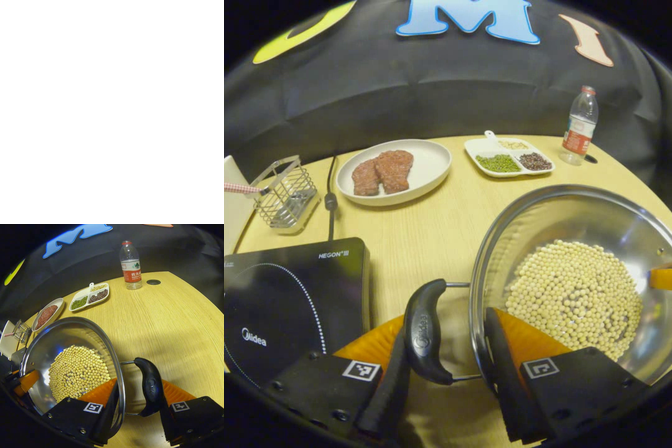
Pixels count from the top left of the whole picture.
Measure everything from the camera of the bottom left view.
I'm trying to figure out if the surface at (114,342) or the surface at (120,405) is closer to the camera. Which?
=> the surface at (120,405)
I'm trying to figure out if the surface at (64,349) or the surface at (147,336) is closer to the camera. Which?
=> the surface at (147,336)
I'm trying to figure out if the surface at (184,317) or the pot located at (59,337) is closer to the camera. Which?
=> the surface at (184,317)
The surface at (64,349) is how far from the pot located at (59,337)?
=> roughly 0.033 m
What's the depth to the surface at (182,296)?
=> roughly 0.221 m
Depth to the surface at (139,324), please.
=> roughly 0.207 m
